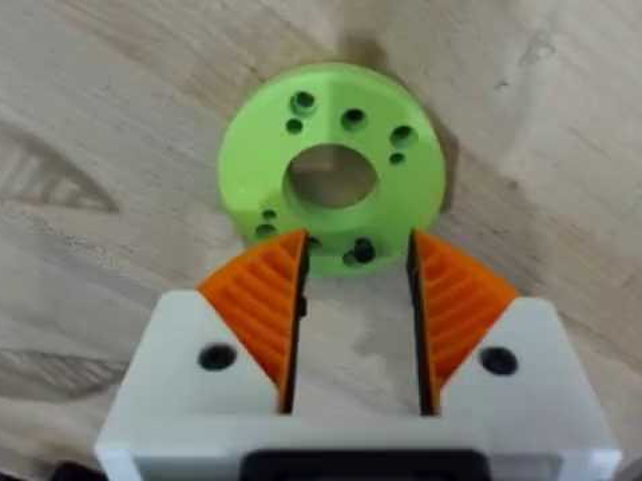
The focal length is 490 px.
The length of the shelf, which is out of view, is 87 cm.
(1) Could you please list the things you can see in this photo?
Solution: I can see a lime-green disc with holes on a wooden surface, and a white gripper with two orange fingers.
(2) Can you see whether the spot at (555,432) or the spot at (392,43) is farther from the camera? Answer in a sentence.
Solution: The spot at (392,43) sits farther back.
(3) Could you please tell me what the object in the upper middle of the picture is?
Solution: It is a lime-green disc with a large central hole and several smaller holes around it.
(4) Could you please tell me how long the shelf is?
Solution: The shelf is 87 cm long.
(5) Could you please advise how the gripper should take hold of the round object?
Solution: Grip it gently by its outer edges.
(6) depth check: the spot at (618,340) vs the spot at (282,165), which is farther
Tell me briefly.
Solution: Looks like the spot at (618,340).
(7) Let me know the depth of the lime-green disc near (332,169). Tell me briefly.
Solution: 20.5 centimeters or so.
(8) Estimate how far from the lens the spot at (349,353) is. Tell me briefly.
Solution: 26.6 centimeters.
